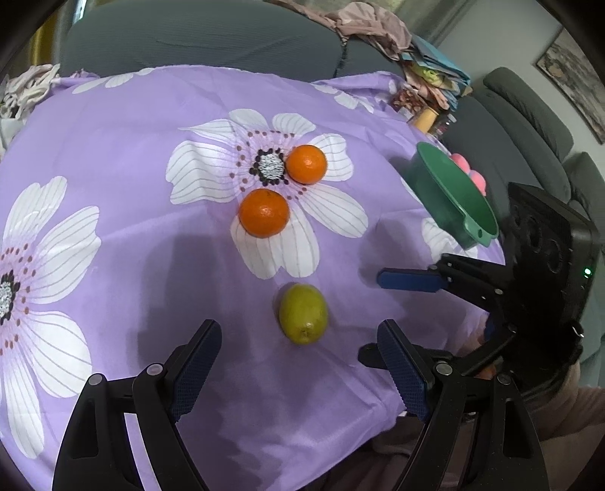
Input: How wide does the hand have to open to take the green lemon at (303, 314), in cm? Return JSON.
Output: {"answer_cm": 3.5}
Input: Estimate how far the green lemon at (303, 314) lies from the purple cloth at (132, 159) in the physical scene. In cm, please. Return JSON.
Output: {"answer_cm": 21.8}
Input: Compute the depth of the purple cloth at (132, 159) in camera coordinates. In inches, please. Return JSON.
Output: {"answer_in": 6.7}
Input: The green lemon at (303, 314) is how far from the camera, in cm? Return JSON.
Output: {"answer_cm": 14.5}
